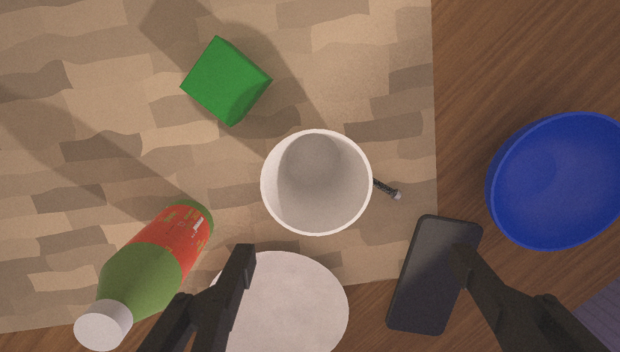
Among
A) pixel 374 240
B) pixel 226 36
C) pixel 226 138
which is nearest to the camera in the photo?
pixel 226 36

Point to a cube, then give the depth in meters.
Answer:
(226, 82), 0.255 meters

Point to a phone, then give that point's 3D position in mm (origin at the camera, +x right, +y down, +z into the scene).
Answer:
[429,276], at (140, 118, 364)

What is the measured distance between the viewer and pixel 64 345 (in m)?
0.394

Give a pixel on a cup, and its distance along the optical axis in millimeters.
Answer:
(316, 182), 332 millimeters

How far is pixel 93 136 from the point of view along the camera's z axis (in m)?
0.318

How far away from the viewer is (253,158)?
0.327 meters

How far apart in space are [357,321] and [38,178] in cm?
39.5

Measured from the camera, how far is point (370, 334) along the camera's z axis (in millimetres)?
397

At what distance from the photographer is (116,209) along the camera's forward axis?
0.341 meters

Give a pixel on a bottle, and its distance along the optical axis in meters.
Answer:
[144,274], 0.226 meters

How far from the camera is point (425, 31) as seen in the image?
0.965 feet

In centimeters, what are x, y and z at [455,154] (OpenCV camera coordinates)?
(15.5, -2.3, 33.0)

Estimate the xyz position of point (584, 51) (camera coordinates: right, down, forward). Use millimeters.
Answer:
(268, -122, 302)

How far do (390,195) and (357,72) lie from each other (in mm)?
132

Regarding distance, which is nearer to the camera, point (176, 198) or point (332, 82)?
point (332, 82)

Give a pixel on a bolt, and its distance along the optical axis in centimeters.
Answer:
[387, 189], 33.0 centimeters

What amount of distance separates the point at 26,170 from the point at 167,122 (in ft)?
0.526

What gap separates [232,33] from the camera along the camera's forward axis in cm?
29.2

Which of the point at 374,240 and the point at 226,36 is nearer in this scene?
the point at 226,36

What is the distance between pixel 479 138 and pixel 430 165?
57 millimetres

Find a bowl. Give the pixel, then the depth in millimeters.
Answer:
(559, 180), 336 millimeters

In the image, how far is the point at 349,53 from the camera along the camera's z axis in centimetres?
29.9
